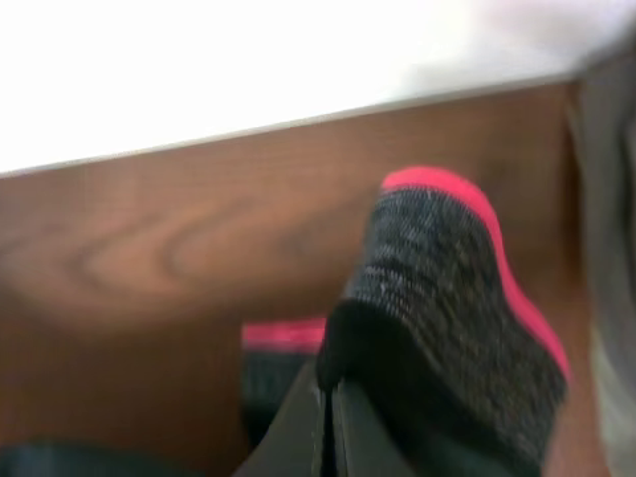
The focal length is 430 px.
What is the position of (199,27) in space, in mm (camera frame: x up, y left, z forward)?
(125, 70, 253)

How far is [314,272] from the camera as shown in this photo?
314 millimetres

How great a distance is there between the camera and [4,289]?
1.296 feet

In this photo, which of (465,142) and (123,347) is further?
(123,347)

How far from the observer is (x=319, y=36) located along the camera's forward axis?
0.859 ft

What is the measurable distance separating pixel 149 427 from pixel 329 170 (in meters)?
0.234

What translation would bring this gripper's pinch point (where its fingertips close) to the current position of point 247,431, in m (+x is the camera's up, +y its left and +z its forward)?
(-0.098, 0.051, 0.202)

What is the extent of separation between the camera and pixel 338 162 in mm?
334

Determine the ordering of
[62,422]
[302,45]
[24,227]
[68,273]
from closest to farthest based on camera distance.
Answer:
[302,45] < [62,422] < [68,273] < [24,227]

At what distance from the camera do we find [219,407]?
0.307m

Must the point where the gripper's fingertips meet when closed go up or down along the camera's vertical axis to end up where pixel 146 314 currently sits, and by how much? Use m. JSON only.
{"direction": "down", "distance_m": 0.026}

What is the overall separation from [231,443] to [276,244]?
0.143 meters

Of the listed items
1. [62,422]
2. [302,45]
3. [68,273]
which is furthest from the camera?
[68,273]

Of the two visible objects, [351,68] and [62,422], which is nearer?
[351,68]

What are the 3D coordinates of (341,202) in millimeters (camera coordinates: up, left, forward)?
(27, -18, 324)

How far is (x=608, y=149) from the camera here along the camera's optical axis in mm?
231

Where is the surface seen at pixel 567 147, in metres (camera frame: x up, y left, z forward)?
(0.062, -0.170, 0.286)

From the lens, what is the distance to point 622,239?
219 millimetres

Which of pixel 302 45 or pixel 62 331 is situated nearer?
pixel 302 45

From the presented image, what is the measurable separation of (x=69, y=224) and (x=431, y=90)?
0.334 m

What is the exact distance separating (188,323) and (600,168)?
293mm

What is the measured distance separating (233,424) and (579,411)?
8.66 inches

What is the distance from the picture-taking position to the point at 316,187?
0.333 metres

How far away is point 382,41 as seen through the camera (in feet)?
0.878

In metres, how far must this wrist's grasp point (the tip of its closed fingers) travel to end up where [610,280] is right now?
0.194

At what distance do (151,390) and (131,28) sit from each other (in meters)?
0.249

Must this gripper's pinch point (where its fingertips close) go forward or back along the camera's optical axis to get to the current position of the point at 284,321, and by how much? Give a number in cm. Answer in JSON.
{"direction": "forward", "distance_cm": 21.6}
